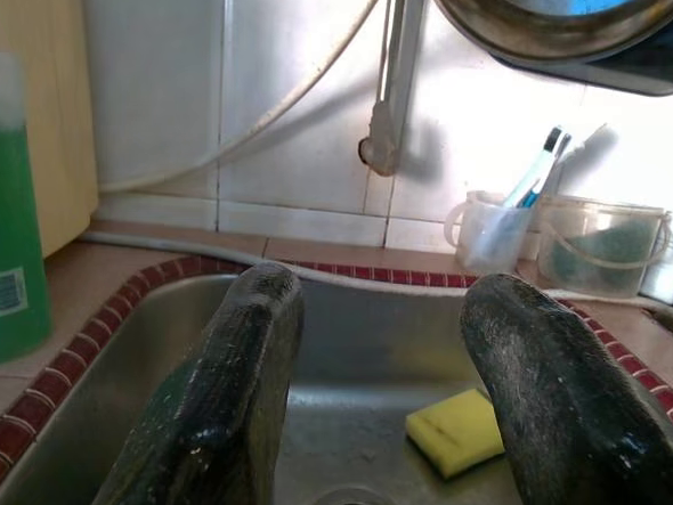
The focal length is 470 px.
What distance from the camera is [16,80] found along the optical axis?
0.252 metres

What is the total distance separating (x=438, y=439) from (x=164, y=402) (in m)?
0.431

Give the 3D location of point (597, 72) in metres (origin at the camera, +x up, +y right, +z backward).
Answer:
(0.182, 0.263, -0.455)

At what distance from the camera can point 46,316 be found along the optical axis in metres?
0.293

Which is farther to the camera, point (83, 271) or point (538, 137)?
point (538, 137)

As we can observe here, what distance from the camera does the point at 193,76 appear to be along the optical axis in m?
0.457

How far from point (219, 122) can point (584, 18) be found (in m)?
0.351

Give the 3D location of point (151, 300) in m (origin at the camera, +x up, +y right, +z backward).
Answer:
(-0.040, -0.155, -0.390)

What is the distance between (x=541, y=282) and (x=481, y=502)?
8.58 inches

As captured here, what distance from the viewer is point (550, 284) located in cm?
46.2

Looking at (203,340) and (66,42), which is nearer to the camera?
(203,340)

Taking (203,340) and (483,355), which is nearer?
(203,340)

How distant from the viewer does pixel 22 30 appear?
31.2 centimetres

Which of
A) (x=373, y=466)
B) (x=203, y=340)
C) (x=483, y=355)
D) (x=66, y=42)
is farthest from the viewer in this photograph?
(x=373, y=466)

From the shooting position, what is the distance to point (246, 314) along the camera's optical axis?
0.242 feet

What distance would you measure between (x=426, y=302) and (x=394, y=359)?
0.074 m

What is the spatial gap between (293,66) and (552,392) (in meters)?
0.449

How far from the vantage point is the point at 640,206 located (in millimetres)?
459

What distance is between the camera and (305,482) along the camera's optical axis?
0.417 m

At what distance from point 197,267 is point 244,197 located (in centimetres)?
10.3

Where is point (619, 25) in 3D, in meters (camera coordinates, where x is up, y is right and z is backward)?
(0.202, 0.252, -0.401)

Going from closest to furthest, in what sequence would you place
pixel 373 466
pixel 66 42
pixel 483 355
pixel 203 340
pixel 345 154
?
pixel 203 340 < pixel 483 355 < pixel 66 42 < pixel 373 466 < pixel 345 154

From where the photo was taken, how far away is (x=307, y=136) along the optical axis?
483 mm
